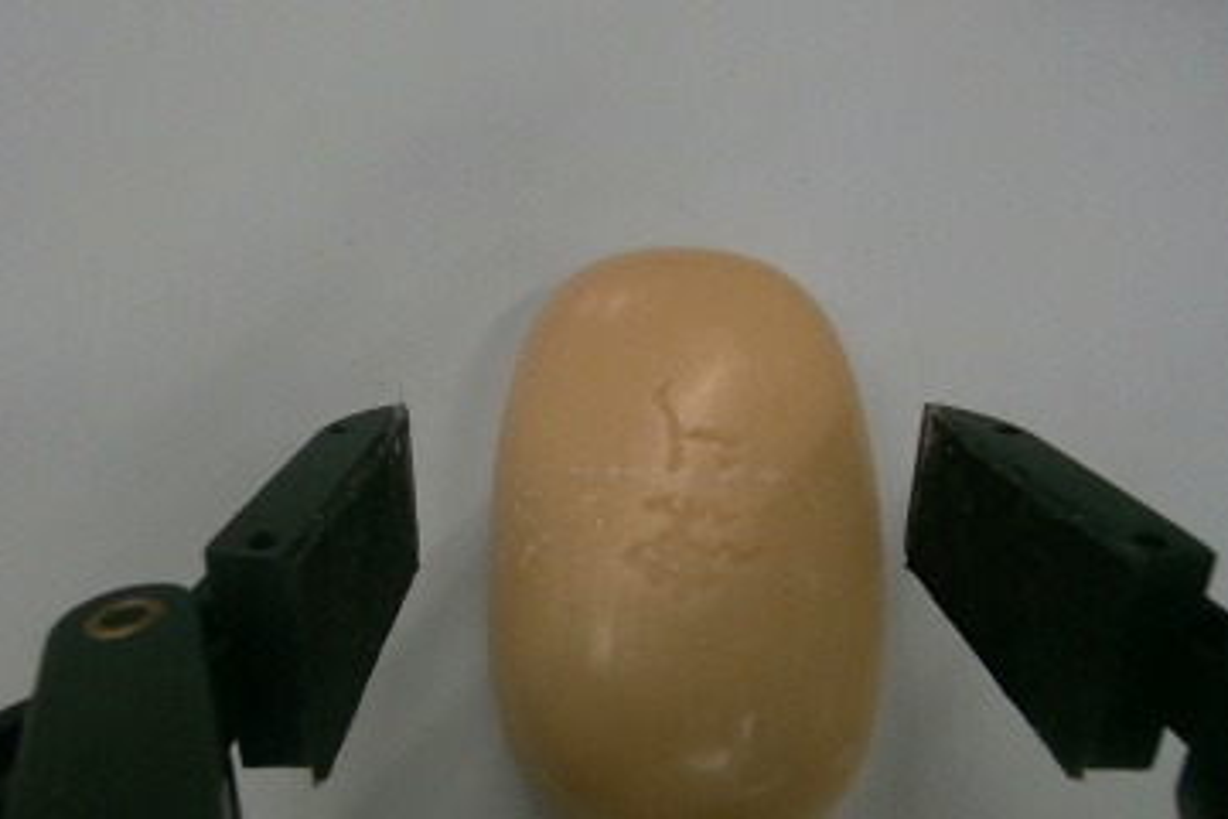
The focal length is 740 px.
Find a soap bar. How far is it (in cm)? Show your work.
Pixel: (687, 605)
Opposite edges: (496, 534), (878, 534)
Size in pixels = 878 - 496 = 382 px
Real size ≈ 5.5 cm
Depth = focal length × real size / size in pixels = 740 × 5.5 / 382 = 10.7 cm
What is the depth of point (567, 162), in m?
0.16
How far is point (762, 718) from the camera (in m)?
0.09
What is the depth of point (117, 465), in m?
0.13
